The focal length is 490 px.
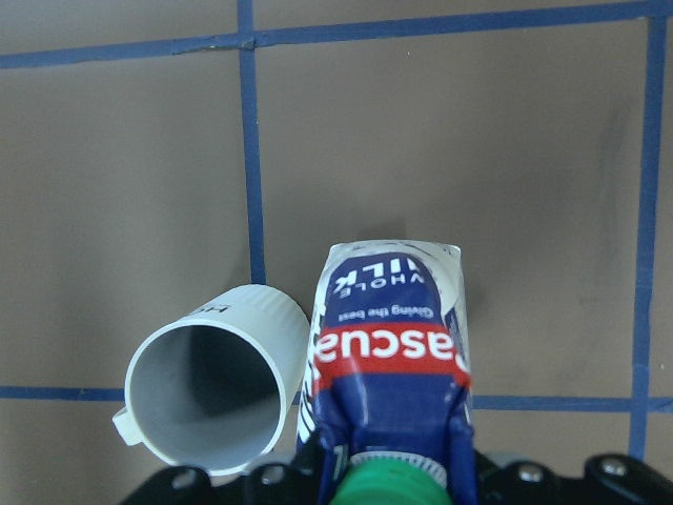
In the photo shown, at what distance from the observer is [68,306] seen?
0.360m

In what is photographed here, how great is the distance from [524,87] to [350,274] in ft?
0.633

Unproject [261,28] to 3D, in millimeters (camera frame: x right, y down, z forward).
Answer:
(-49, -143, 312)

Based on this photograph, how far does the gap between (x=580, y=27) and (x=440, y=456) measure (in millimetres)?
272

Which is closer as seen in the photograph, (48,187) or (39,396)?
(48,187)

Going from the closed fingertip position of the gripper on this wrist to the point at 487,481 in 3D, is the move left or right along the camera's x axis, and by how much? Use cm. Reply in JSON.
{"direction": "right", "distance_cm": 2.1}

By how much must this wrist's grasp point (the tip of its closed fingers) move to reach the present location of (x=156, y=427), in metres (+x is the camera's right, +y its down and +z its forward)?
(-0.112, 0.039, 0.109)

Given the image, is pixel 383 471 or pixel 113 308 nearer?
pixel 383 471

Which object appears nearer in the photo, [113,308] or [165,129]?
[165,129]

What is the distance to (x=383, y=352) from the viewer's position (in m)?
0.139

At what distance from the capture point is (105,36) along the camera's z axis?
327 millimetres

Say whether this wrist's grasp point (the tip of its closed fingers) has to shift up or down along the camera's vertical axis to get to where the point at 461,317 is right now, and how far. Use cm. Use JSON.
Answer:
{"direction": "up", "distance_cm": 2.9}

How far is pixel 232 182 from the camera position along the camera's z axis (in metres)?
0.329

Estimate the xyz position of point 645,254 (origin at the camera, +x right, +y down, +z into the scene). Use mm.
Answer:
(189, 1, 300)

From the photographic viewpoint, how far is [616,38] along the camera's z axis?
0.285 meters

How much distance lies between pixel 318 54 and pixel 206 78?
0.075 m

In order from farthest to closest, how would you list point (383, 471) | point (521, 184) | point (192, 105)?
point (192, 105), point (521, 184), point (383, 471)

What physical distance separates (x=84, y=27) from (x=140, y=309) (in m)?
0.196

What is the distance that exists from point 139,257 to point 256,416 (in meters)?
0.139

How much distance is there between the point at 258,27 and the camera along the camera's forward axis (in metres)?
0.312

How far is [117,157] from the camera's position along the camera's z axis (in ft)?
1.107

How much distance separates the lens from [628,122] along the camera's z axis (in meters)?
0.291

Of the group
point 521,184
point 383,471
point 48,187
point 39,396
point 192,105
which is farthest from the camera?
point 39,396

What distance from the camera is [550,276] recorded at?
1.016ft

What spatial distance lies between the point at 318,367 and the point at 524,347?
0.713 ft

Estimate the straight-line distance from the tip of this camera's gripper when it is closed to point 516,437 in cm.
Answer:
20.9

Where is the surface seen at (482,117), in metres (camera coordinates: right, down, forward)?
(0.088, -0.083, 0.302)
